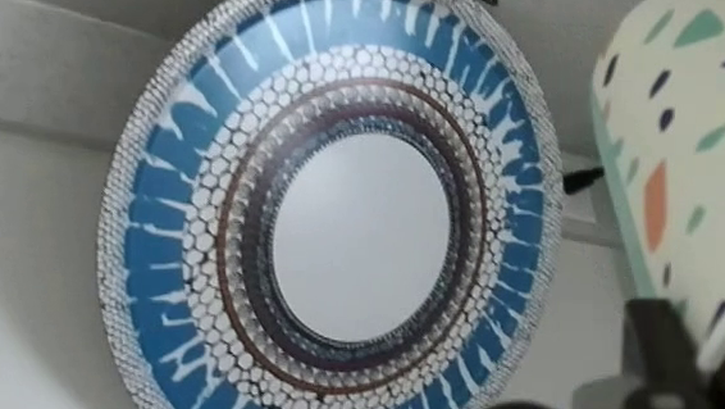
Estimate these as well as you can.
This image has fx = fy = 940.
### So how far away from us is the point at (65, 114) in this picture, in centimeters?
72

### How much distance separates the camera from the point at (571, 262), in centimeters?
107

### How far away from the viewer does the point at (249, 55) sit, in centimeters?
67

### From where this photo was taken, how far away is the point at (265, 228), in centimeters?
70

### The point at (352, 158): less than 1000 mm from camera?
Yes

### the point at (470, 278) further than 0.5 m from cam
Yes

